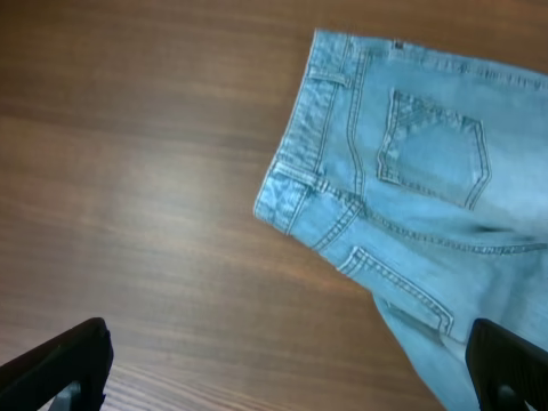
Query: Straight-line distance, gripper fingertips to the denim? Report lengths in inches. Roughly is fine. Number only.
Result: 14
